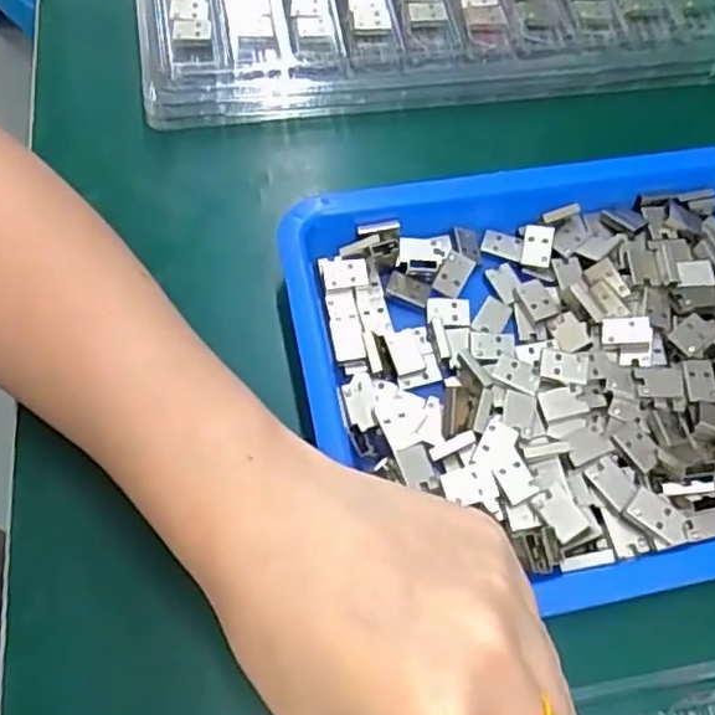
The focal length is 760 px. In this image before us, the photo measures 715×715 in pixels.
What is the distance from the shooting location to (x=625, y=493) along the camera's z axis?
0.875ft

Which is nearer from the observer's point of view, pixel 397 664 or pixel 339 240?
pixel 397 664

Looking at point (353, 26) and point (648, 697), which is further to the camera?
point (353, 26)

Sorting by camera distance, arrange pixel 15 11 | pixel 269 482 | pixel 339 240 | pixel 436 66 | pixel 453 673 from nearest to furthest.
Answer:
pixel 453 673, pixel 269 482, pixel 339 240, pixel 436 66, pixel 15 11

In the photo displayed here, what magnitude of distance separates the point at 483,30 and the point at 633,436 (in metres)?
0.205

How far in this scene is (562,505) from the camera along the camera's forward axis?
10.34 inches

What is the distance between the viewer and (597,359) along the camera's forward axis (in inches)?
11.59

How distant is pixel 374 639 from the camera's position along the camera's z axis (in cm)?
19.1

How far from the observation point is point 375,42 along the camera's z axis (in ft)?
1.158

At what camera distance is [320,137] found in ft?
1.220

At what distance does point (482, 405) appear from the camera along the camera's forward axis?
283 mm

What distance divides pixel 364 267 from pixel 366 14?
5.25 inches

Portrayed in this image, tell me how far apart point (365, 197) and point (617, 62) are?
6.27 inches

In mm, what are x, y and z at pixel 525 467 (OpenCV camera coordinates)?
(59, 38, 271)

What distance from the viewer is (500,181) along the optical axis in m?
0.320

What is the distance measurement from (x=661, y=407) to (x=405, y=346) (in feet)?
0.327

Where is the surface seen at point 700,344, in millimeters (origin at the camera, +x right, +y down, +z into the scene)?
(134, -5, 297)

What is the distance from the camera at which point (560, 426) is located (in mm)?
286

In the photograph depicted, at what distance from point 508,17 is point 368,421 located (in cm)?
21.4

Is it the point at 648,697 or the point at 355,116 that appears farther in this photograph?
the point at 355,116

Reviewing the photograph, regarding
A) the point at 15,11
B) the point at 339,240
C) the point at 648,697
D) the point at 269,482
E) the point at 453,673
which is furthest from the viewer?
the point at 15,11

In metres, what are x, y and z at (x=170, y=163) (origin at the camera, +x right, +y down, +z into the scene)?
(-0.086, -0.090, 0.347)

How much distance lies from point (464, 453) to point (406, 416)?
0.025 meters
